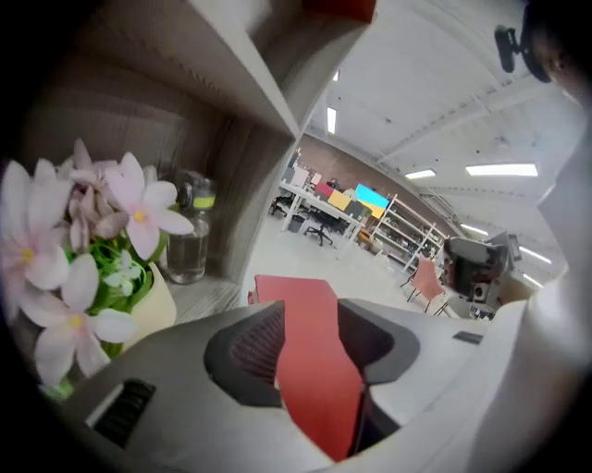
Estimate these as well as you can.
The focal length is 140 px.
Operator: For this image, determine the depth of the surface at (330, 144). No need to be exact.
Robot: 414 cm
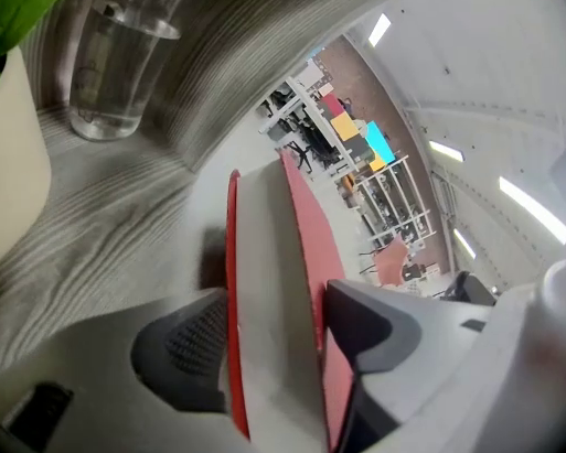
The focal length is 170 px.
Operator: For this image, determine the depth of the surface at (369, 276). No need to be exact.
Robot: 329 cm
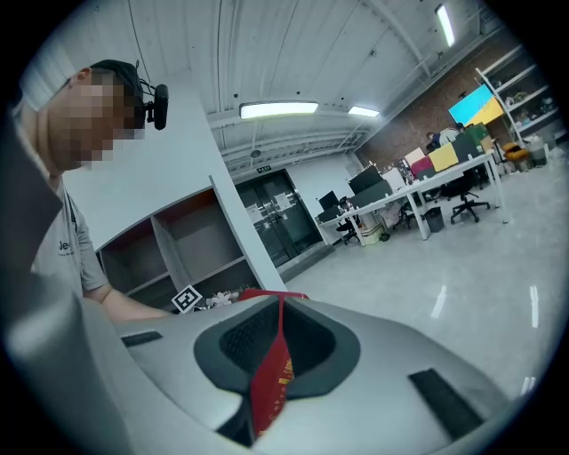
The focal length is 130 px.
Operator: For this image, determine the depth of the surface at (272, 131). No need to be exact.
Robot: 222 cm
